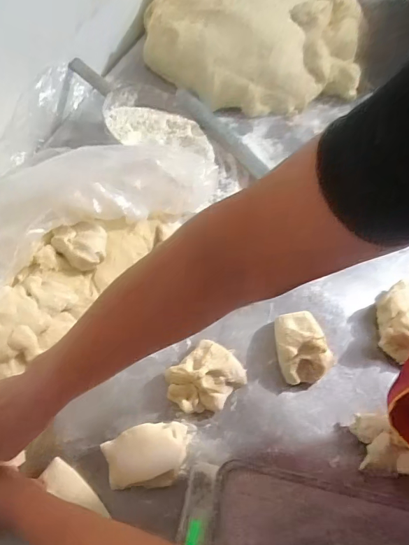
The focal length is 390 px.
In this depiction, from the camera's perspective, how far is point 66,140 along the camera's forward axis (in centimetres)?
69.7

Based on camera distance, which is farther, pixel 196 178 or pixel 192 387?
pixel 196 178

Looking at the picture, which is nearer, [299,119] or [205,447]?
[205,447]

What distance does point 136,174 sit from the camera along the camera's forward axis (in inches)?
20.83

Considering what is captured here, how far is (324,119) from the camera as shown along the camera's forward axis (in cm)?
82.5

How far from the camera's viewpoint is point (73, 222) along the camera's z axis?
0.512 m

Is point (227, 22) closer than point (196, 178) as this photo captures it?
No

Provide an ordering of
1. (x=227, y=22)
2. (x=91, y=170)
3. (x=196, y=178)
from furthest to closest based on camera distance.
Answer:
(x=227, y=22), (x=196, y=178), (x=91, y=170)

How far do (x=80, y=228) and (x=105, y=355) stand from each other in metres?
0.253

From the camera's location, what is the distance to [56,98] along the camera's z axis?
67.5cm

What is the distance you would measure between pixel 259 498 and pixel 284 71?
2.357 ft

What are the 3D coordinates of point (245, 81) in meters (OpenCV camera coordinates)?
(0.063, -0.326, 0.781)

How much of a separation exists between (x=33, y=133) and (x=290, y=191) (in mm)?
538

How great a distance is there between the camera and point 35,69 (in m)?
0.733

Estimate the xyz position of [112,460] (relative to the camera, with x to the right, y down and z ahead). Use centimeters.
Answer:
(-10.4, 21.5, 40.7)

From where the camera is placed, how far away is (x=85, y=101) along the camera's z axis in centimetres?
71.1

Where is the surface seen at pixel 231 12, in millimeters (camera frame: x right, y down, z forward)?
(35, -431, 772)

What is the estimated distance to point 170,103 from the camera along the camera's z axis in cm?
74.4

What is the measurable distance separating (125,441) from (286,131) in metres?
0.613

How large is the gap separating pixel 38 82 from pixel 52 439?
54.3 cm

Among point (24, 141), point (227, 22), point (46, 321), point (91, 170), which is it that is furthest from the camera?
point (227, 22)

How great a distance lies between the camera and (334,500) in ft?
1.096

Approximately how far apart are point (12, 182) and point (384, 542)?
20.54 inches
